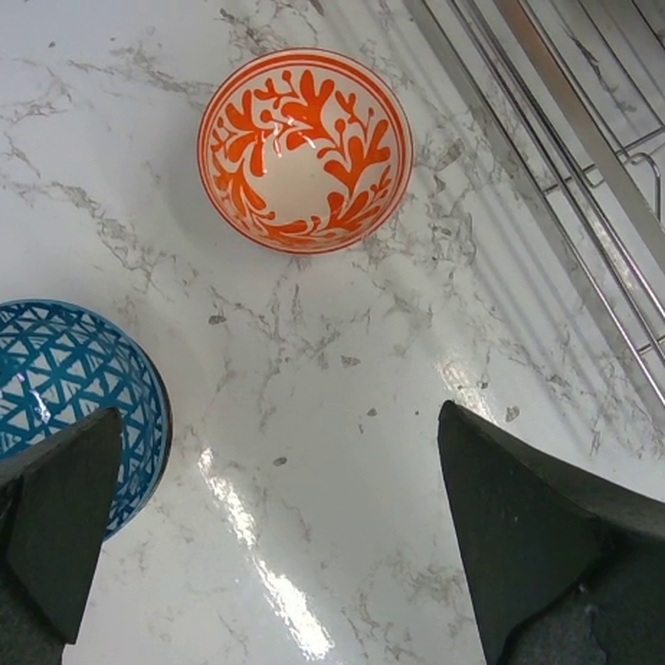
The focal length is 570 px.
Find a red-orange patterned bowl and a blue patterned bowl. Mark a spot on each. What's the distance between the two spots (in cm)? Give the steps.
Red-orange patterned bowl: at (305, 144), depth ~ 34.4 cm
Blue patterned bowl: at (3, 389), depth ~ 28.8 cm
Offset in the image plane ~ 21.4 cm
Depth offset = 34.4 - 28.8 = 5.6 cm
Straight-line distance = sqrt(offset in the image plane**2 + depth offset**2) = sqrt(21.4**2 + 5.6**2) = 22.1 cm
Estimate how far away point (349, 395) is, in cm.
34.4
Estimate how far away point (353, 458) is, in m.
0.340
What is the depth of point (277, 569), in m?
0.332
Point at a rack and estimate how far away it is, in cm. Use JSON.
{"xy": [622, 186], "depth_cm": 24.4}
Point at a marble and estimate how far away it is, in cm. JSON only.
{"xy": [279, 432], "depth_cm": 34.1}
